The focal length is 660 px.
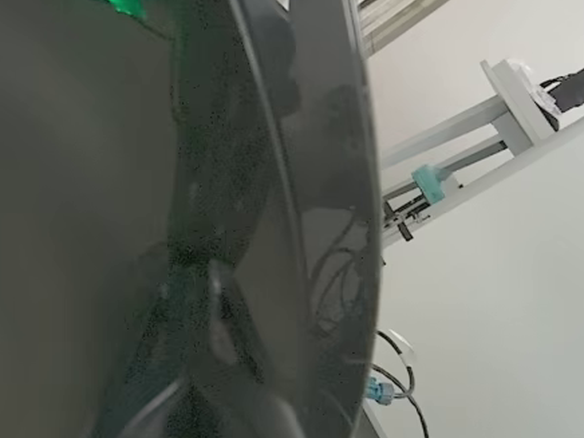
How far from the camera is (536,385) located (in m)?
1.47

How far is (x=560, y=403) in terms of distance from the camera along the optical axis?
1455mm

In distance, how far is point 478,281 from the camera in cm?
150.9

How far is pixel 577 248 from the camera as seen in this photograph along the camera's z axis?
1452 mm

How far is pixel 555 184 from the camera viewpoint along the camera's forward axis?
4.809 feet
